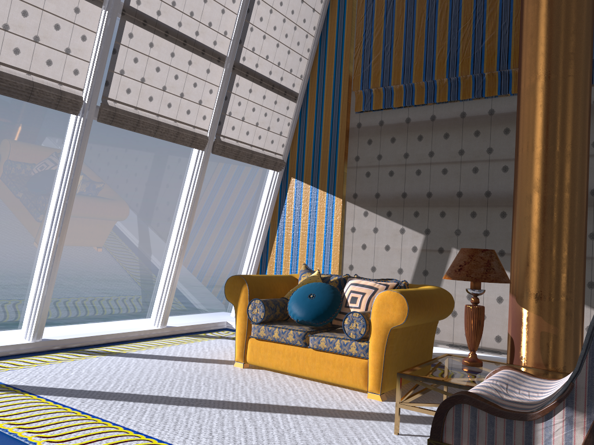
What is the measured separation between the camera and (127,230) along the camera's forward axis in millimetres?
27739

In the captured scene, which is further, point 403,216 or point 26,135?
point 26,135

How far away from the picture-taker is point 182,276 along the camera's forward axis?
29.9 meters

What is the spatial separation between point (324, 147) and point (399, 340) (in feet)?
11.4

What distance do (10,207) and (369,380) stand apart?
24.5m

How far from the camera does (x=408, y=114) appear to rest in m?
6.16

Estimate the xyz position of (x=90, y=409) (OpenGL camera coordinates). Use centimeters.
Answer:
(-135, -113, -319)

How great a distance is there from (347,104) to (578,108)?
11.2 feet

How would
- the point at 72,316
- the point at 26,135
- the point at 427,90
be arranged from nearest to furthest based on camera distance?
the point at 427,90, the point at 26,135, the point at 72,316

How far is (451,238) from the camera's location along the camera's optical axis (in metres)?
5.76

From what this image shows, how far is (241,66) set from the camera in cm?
596

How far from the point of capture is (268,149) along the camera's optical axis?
6733 mm

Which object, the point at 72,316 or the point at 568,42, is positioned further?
the point at 72,316

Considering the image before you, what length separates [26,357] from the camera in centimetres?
450

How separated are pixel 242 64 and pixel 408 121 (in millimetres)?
2070

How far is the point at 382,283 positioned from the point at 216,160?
27608 millimetres

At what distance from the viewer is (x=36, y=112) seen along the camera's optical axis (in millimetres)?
24683

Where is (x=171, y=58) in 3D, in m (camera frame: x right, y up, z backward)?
(-1.37, 1.70, -5.17)

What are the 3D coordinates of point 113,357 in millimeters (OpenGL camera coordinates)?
(-1766, -1179, -4669)

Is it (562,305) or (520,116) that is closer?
(562,305)

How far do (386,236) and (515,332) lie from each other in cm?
266

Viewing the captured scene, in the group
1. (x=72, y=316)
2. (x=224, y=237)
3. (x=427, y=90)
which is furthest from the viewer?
(x=224, y=237)

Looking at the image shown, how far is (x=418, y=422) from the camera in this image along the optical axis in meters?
3.32
